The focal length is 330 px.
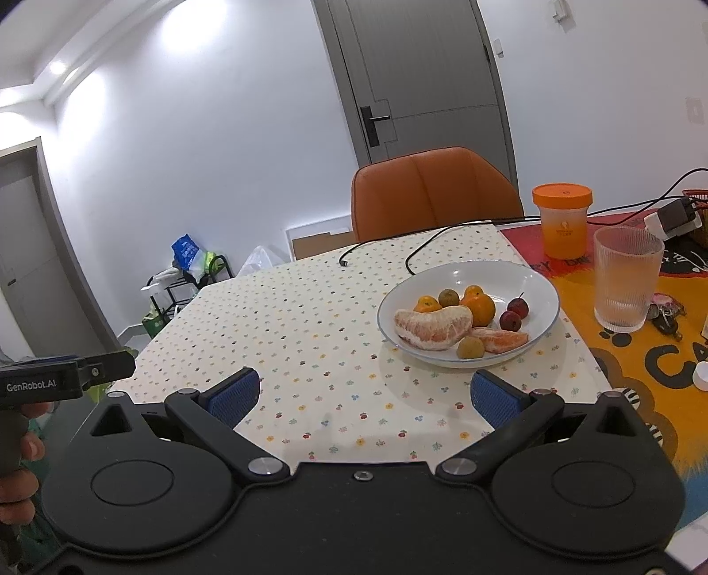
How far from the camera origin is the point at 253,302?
593 mm

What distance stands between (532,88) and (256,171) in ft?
5.020

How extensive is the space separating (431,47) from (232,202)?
147.1 cm

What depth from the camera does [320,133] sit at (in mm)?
1663

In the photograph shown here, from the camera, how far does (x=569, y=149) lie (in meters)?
1.006

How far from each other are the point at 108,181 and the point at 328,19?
6.139 ft

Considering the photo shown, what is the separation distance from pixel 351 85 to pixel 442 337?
1666 millimetres

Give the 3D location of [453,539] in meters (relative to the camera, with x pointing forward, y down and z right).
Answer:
(0.038, 0.037, 0.014)

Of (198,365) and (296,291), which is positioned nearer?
(198,365)

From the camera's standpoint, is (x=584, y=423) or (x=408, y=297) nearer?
(x=584, y=423)

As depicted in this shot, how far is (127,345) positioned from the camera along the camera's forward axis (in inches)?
91.13

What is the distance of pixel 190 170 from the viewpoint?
69.71 inches

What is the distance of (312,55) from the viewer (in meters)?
1.450

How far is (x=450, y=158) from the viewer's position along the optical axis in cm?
82.8

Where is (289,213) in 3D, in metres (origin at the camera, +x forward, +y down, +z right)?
(1.883, -0.465, -0.440)

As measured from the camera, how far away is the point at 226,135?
5.479ft

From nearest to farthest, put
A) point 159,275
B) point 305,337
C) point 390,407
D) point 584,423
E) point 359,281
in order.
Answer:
point 584,423, point 390,407, point 305,337, point 359,281, point 159,275

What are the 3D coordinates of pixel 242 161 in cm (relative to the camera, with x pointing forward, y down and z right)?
(174.5, -76.8, -71.1)

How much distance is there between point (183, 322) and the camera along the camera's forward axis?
599 millimetres

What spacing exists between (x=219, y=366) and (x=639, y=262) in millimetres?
522

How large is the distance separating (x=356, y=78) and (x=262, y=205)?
2.997ft

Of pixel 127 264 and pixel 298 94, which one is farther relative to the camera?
pixel 127 264

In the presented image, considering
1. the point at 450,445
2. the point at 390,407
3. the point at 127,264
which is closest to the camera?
the point at 450,445
